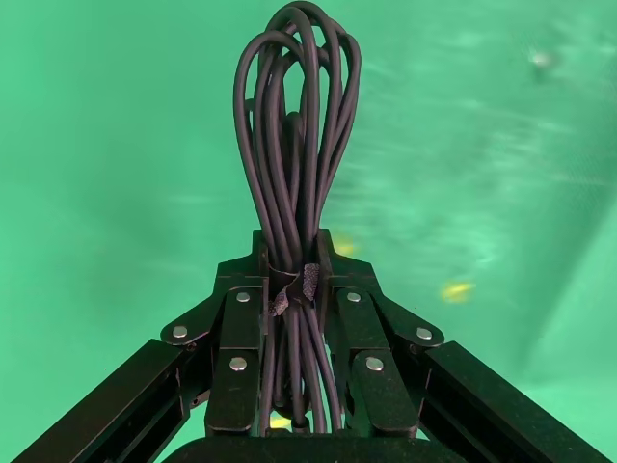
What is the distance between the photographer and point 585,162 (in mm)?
245

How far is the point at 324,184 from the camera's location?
15.1 cm

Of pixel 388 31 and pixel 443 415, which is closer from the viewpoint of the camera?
pixel 443 415

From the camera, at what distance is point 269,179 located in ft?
0.481

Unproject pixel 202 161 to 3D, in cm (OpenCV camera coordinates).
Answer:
(-6.9, -4.5, 26.7)

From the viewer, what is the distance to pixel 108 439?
2.96 inches

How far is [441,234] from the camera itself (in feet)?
0.860

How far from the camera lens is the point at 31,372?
31.0cm

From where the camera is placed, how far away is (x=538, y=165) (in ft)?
0.813

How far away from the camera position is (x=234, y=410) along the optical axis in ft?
0.264

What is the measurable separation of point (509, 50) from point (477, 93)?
2.6 cm

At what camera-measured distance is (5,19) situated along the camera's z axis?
0.248m

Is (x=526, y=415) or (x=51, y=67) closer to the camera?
(x=526, y=415)

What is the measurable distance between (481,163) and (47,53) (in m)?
0.275

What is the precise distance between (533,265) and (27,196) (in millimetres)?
332

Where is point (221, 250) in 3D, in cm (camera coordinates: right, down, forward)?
(-5.9, 1.3, 27.9)

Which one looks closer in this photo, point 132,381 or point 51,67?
point 132,381

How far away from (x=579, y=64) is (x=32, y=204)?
1.132 feet

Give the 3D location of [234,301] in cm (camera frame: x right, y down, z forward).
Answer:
(-2.1, 2.0, 11.9)

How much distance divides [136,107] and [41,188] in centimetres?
8.9

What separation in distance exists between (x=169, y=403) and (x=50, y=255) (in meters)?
0.246
